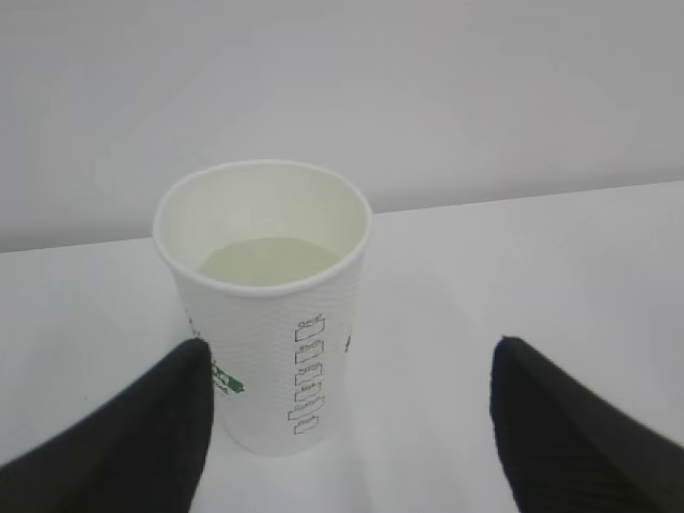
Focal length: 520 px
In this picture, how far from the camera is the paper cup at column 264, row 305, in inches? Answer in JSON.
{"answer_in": 6.6}

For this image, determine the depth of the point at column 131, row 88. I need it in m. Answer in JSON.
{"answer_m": 0.343}

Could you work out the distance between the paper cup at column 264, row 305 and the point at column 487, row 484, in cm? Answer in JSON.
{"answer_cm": 14.0}

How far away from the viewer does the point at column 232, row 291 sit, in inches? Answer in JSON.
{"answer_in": 6.5}

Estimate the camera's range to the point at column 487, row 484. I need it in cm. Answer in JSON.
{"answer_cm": 23.3}

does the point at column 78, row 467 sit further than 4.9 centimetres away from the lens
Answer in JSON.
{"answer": true}

